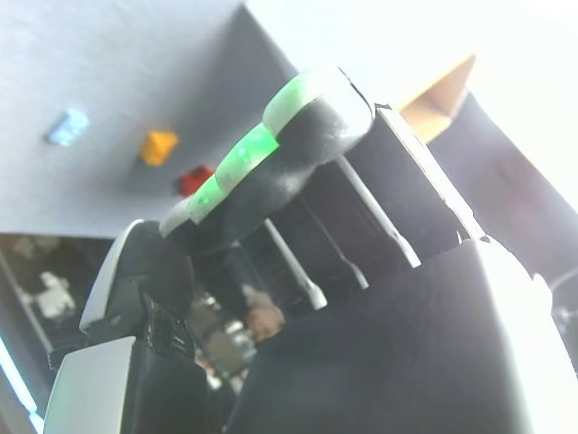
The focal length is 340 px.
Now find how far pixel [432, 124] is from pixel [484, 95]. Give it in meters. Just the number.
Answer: 0.182
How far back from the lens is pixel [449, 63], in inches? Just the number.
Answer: 10.4
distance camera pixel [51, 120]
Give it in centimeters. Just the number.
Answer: 31.6
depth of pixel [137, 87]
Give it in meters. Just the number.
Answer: 0.339
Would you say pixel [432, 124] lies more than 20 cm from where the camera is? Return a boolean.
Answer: true
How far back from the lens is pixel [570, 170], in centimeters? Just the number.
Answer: 49.9
